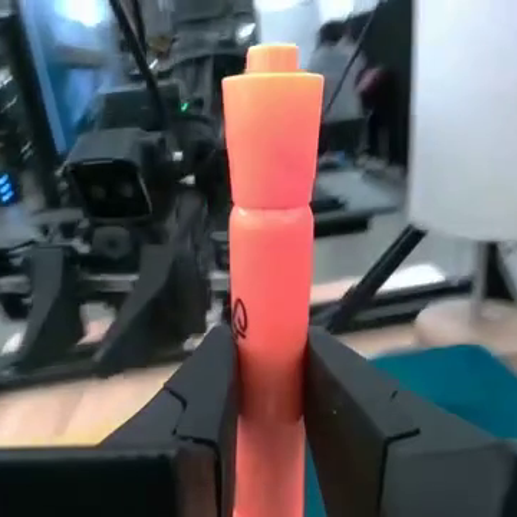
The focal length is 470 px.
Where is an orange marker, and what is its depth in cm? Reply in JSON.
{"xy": [269, 246], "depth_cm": 8.5}
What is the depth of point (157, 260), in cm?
24.7
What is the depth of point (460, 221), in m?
0.488
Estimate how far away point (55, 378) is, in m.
0.632
